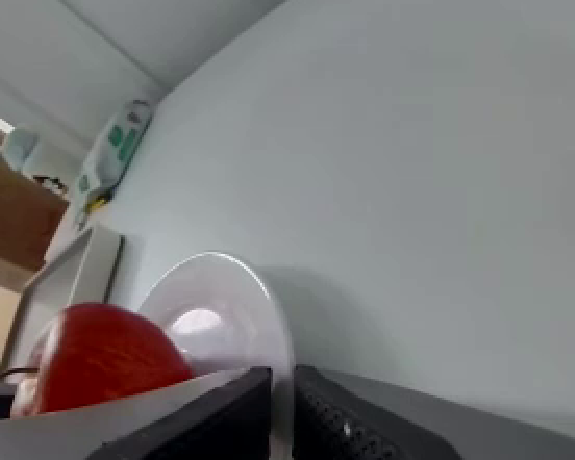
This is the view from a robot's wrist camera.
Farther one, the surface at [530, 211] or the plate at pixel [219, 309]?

The plate at pixel [219, 309]

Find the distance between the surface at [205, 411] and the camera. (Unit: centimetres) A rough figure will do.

About 8 cm

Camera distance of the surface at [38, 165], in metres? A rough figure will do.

About 0.48 m

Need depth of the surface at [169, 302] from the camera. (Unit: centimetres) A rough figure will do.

About 16 cm

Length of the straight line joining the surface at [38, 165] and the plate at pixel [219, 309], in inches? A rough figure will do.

About 22 in

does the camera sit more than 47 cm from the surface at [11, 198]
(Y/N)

Y

